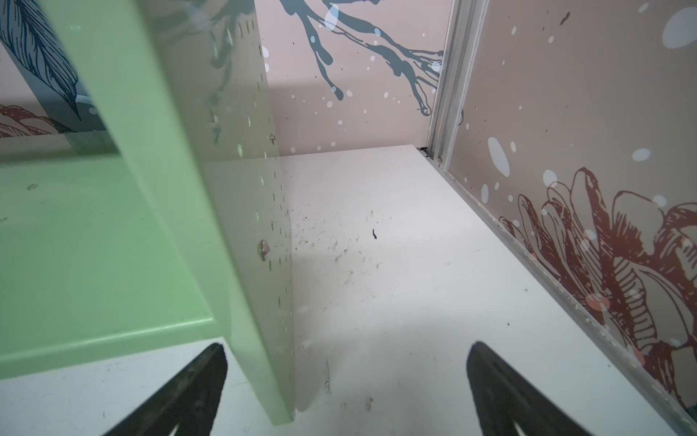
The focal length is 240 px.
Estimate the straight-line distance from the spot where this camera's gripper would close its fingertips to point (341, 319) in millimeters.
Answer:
128

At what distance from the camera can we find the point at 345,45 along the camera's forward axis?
1.304 ft

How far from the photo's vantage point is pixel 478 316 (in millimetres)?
219

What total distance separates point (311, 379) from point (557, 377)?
0.183m

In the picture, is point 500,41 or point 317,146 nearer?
point 500,41

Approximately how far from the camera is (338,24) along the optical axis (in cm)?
38.1

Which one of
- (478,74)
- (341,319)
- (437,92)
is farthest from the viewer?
(437,92)

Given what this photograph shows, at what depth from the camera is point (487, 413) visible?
0.083 meters

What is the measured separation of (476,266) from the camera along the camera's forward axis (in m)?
0.263

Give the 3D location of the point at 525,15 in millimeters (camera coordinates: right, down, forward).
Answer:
(217, -226, 298)

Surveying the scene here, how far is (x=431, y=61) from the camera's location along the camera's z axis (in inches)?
16.87

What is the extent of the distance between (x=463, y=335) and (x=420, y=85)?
40.0 centimetres

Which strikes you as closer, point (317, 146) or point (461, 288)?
point (461, 288)

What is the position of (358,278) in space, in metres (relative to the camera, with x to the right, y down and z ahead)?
(0.012, 0.061, 0.250)

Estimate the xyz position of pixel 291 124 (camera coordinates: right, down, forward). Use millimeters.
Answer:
(-102, -155, 453)

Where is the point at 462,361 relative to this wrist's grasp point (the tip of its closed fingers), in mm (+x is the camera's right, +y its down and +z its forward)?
(91, 57, 96)

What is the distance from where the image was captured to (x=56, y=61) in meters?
0.349

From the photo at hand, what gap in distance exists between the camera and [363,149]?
50.0 centimetres

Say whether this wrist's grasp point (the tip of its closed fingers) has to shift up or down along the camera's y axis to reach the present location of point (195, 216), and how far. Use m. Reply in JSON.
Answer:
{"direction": "up", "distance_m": 0.050}

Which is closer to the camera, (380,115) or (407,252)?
(407,252)

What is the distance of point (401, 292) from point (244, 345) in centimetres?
17.2

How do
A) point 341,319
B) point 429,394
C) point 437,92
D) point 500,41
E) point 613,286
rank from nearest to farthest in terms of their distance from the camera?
point 429,394 < point 341,319 < point 613,286 < point 500,41 < point 437,92

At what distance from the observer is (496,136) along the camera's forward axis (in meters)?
0.367

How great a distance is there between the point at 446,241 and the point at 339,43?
332 millimetres

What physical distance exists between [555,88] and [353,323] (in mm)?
320

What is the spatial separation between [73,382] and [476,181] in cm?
51.4

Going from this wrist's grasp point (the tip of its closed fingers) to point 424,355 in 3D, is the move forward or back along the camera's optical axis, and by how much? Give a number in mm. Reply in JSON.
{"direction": "forward", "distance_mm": 99}
